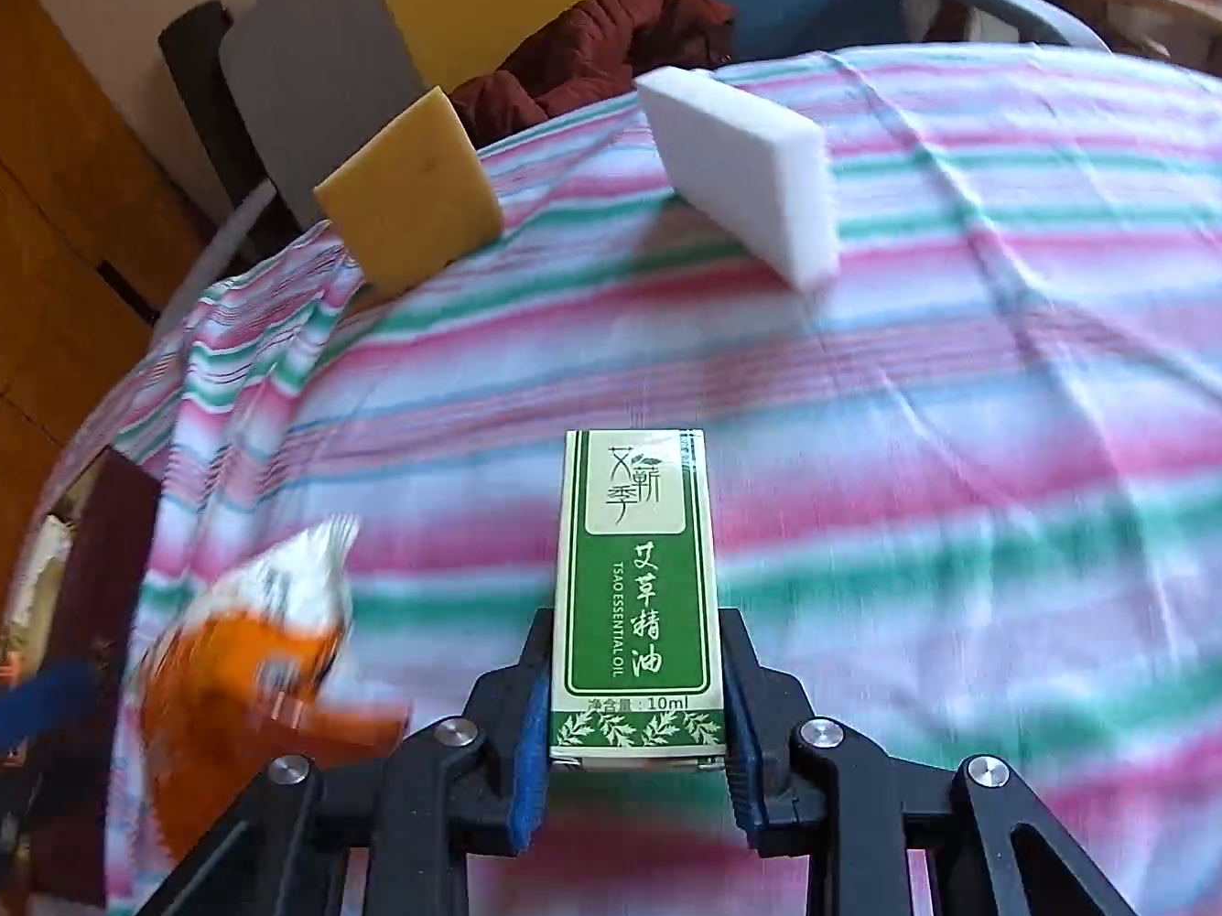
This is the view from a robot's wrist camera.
- width across the green essential oil box: 3.0 cm
- the green essential oil box z-depth: 10.6 cm
